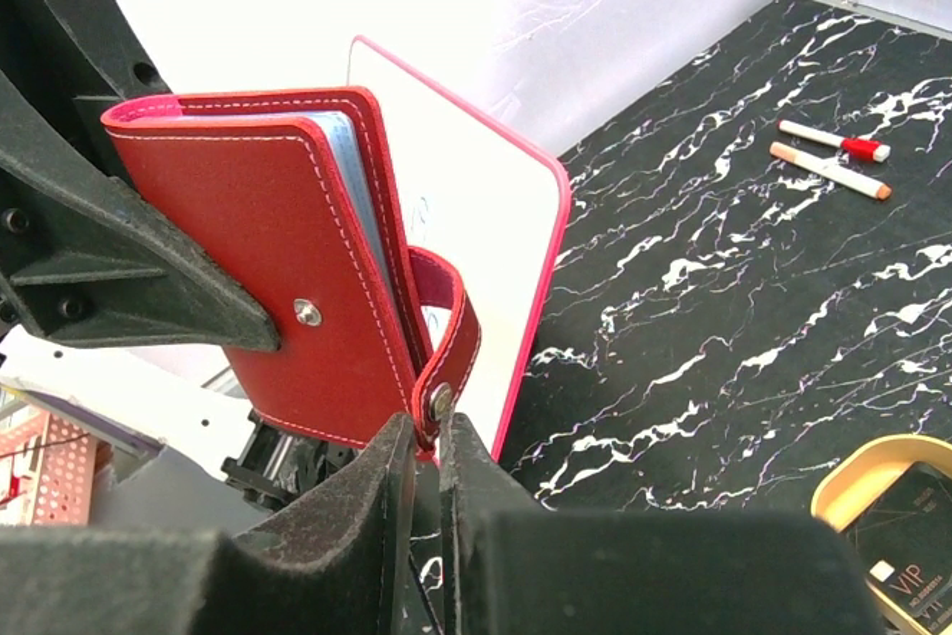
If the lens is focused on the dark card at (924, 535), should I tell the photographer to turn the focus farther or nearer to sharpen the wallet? nearer
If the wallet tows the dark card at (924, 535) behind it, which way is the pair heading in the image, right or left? left
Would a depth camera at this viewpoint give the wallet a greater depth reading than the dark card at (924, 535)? no
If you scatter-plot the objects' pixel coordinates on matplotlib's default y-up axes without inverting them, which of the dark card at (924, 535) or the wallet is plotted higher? the dark card
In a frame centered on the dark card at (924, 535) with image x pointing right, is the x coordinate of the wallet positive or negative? negative
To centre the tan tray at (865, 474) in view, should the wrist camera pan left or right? right
